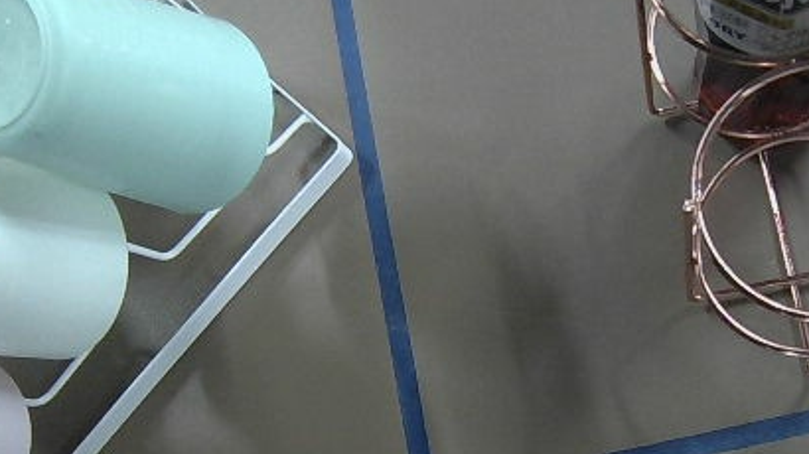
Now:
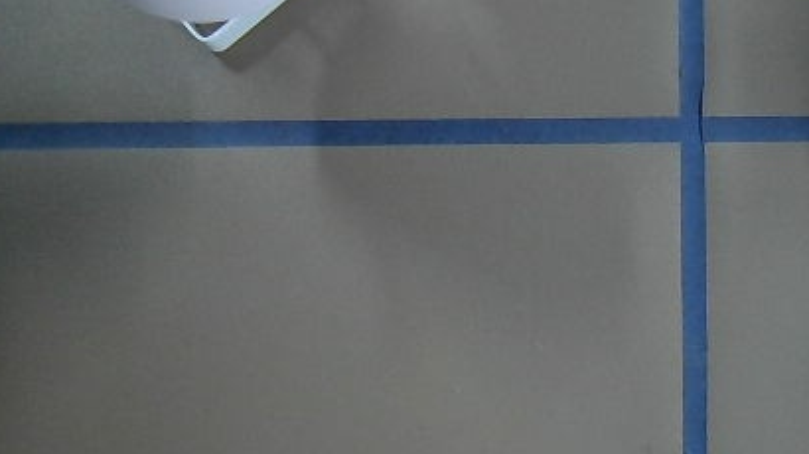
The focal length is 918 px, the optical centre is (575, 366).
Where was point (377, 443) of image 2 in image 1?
out of view
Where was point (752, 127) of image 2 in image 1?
out of view
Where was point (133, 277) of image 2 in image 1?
out of view
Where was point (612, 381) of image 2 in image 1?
out of view
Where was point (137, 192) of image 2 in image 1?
out of view
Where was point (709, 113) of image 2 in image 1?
out of view
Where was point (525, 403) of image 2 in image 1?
out of view
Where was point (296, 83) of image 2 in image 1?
out of view
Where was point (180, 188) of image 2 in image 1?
out of view
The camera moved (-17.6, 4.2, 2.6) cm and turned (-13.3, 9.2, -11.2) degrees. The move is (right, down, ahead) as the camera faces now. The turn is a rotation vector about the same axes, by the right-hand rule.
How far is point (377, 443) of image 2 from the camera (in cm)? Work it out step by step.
Same point in image 1: out of view, so can't triangulate
Depth ≈ 36.3 cm
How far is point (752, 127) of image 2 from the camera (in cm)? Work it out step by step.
Same point in image 1: out of view, so can't triangulate
Depth ≈ 36.3 cm
